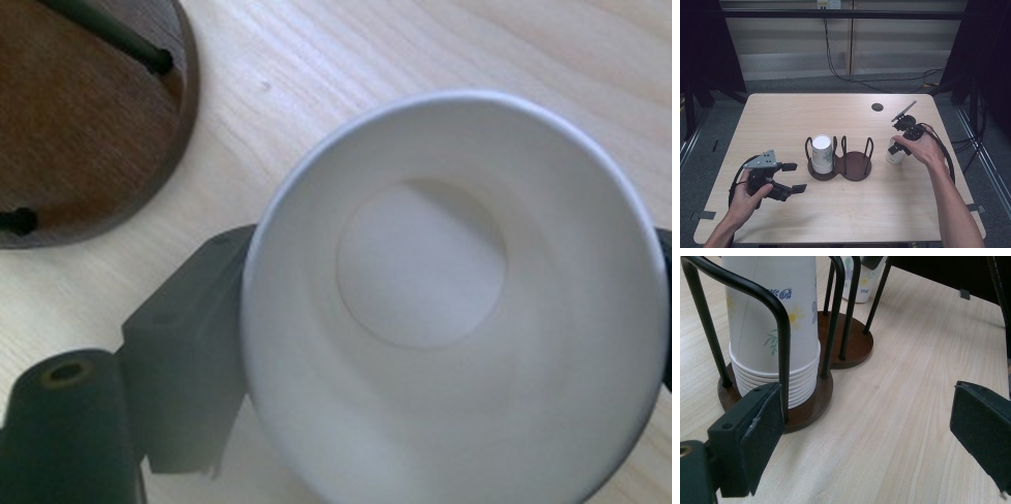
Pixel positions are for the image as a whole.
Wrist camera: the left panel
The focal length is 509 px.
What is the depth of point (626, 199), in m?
0.08
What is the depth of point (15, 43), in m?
0.15
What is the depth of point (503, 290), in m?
0.15
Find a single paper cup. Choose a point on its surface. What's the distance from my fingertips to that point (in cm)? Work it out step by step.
Where the fingertips would meet: pixel (443, 253), depth ≈ 11.2 cm
Single paper cup: pixel (458, 318), depth ≈ 15.0 cm
Forward = object depth - fingertip depth = 15.0 - 11.2 = 3.8 cm
Right of the fingertips ≈ 0.8 cm
Down from the fingertips ≈ 2.2 cm
Distance = sqrt(forward^2 + right^2 + down^2) = sqrt(3.8^2 + 0.8^2 + 2.2^2) = 4.5 cm
